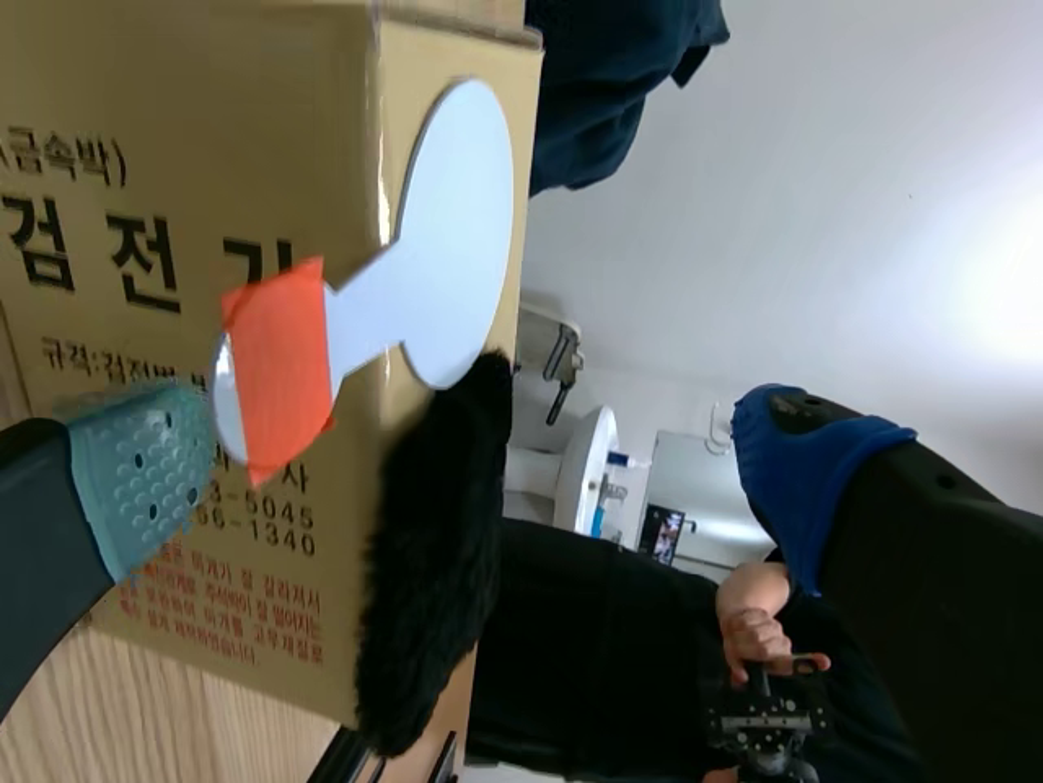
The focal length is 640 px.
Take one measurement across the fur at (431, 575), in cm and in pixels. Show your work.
Actual span: about 9.3 cm
Endpoints: (417, 739), (447, 391)
Span in the image = sqrt((447 - 417)^2 + (739 - 391)^2) = 349 px
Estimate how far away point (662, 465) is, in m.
2.79
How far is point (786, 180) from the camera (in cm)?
144.4
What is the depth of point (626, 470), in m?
2.59
